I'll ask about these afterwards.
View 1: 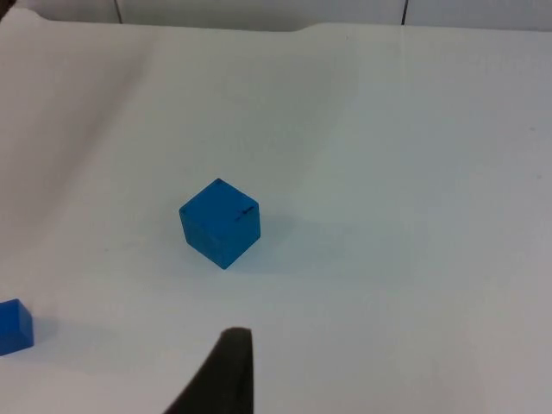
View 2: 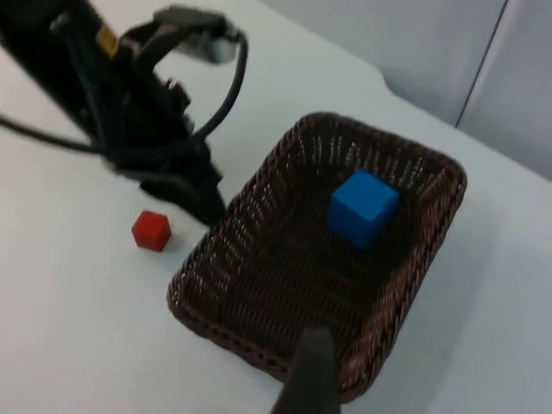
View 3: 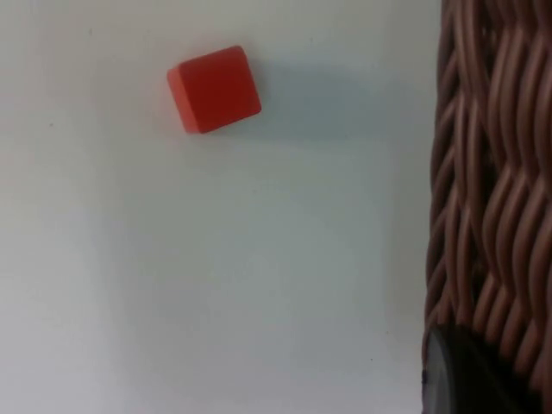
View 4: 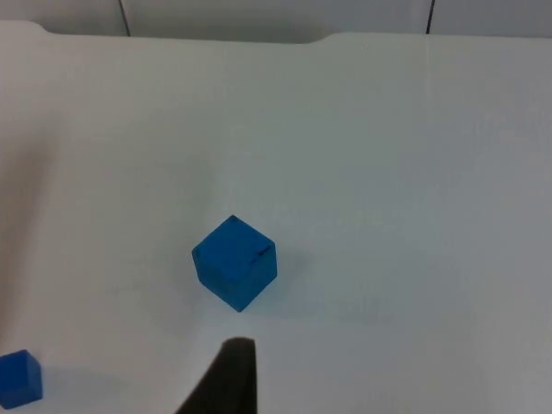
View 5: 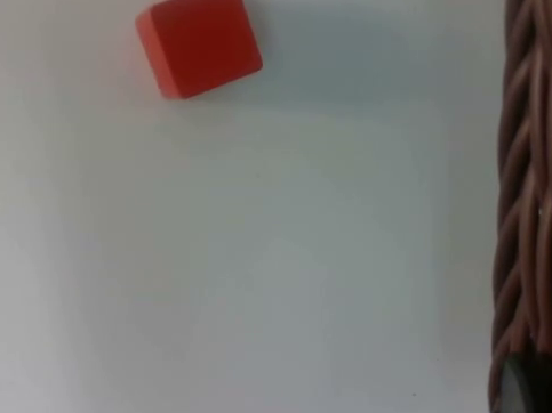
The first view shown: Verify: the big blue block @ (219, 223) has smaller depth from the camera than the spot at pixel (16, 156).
Yes
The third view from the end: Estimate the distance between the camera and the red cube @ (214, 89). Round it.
The camera is 9 inches from the red cube @ (214, 89).
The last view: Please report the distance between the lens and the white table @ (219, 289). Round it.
Approximately 10 inches.
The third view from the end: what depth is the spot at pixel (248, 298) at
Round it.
The spot at pixel (248, 298) sits about 11 inches away.
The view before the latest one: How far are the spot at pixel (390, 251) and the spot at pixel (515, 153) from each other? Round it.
About 7 inches.
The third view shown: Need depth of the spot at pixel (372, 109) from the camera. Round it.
Somewhere near 11 inches.
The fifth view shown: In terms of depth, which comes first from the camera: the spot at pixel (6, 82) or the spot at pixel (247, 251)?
The spot at pixel (6, 82), it seems.
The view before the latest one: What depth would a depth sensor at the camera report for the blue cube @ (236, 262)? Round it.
The camera is 17 inches from the blue cube @ (236, 262).
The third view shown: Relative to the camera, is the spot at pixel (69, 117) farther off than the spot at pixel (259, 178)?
No
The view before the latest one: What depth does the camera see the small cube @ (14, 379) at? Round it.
Its depth is about 16 inches.
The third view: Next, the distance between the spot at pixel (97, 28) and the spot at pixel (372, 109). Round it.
That's roughly 6 inches.
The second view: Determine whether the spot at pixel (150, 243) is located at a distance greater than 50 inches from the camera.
No
